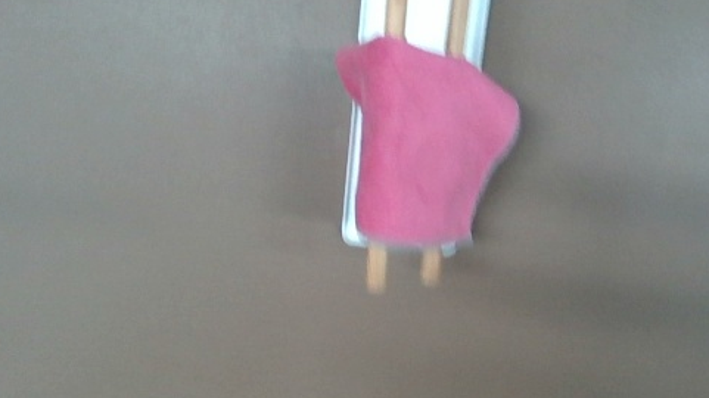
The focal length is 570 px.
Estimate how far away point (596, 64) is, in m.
0.492
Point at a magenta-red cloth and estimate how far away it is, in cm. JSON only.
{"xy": [438, 124], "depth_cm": 38.7}
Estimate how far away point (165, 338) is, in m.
0.567
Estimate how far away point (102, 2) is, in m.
0.502
